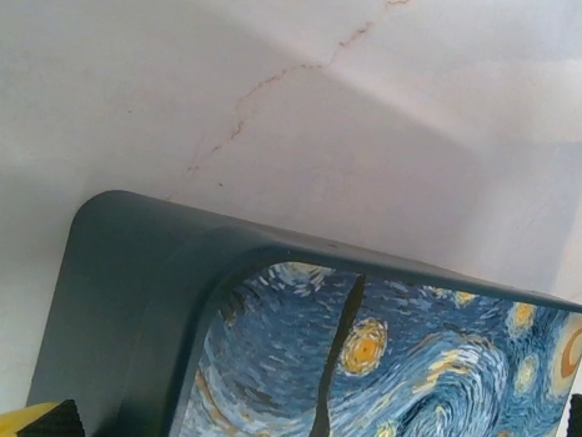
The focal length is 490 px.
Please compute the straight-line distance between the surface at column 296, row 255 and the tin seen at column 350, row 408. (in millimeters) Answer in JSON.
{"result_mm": 39}

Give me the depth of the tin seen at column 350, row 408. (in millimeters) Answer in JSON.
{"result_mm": 99}

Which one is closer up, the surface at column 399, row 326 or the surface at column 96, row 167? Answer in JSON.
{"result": "surface at column 399, row 326"}

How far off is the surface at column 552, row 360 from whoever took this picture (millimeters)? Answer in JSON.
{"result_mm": 163}

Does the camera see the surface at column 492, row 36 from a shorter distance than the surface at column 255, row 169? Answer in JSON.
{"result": false}

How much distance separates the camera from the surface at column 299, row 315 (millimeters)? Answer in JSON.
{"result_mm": 86}

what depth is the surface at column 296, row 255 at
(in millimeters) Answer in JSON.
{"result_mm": 83}

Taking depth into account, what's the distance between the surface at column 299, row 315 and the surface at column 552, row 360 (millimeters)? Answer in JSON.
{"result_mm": 122}

